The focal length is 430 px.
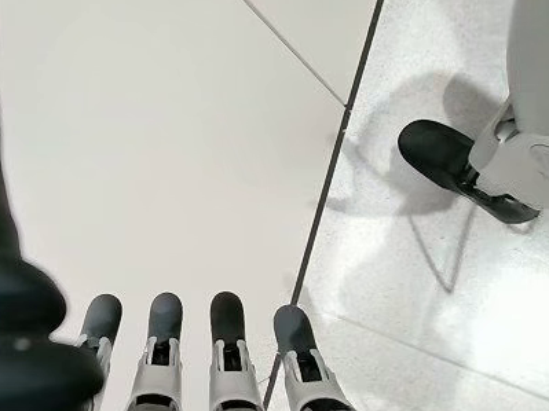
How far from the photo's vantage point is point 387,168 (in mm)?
706

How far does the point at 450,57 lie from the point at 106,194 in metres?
0.559

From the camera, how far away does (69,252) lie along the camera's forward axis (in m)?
0.292

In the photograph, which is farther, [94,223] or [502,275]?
[502,275]

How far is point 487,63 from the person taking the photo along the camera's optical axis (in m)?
0.677

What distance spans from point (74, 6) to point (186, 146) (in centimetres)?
15.3

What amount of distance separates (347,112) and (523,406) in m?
0.460

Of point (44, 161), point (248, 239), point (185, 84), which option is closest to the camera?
point (44, 161)

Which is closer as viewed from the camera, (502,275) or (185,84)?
(185,84)

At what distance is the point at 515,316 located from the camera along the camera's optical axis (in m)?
0.659

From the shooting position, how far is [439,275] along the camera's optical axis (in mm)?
681

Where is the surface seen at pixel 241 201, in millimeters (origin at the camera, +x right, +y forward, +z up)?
(-38, 498, 5)

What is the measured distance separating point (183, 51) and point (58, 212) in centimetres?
16.7

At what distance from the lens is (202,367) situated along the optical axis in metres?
0.518

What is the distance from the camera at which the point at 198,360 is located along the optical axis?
506mm

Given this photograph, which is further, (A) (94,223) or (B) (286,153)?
(B) (286,153)

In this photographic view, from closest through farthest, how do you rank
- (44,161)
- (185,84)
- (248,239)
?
(44,161) < (185,84) < (248,239)

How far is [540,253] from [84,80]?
24.29 inches

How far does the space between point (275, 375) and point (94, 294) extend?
1.587 feet

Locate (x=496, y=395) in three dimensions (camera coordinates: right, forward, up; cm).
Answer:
(28.3, 65.4, -25.3)

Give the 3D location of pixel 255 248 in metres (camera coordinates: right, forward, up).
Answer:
(-0.025, 0.561, -0.055)

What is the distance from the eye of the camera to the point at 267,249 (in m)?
0.597

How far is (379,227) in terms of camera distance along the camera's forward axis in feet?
2.307
